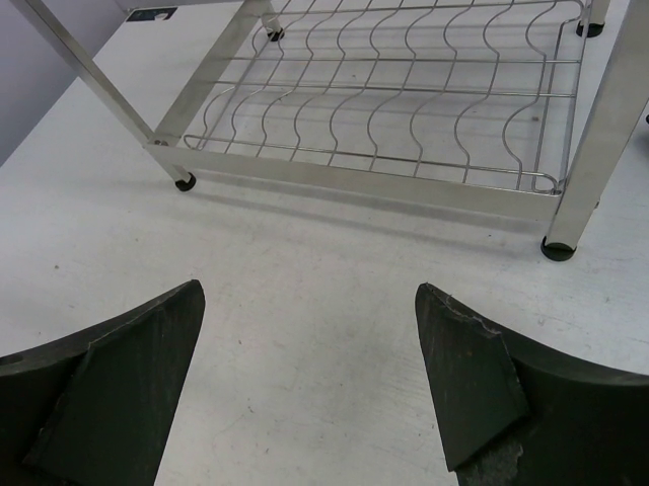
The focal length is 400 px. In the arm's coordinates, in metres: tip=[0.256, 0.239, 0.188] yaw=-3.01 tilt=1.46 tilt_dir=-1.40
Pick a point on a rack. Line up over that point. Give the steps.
Rack: pixel (431, 101)
Where the gripper would land: (385, 392)
Gap right in the picture ≈ 0.071 m
Gap up in the picture ≈ 0.285 m
Picture right, in the arm's axes = (cos(yaw), sin(yaw)) = (cos(-3.01), sin(-3.01)) = (-0.991, -0.131)
Picture up, in the arm's axes = (-sin(yaw), cos(yaw)) = (0.131, -0.991)
Move = gap right · picture right + gap up · picture up = 0.071 · (-0.991, -0.131) + 0.285 · (0.131, -0.991) = (-0.033, -0.292) m
New position = tip + move = (0.256, 0.239) + (-0.033, -0.292) = (0.223, -0.053) m
Distance to move = √((-0.033)² + (-0.292)²) = 0.294 m
Already lined up (within 0.02 m)? 0.294 ≥ 0.02, so no
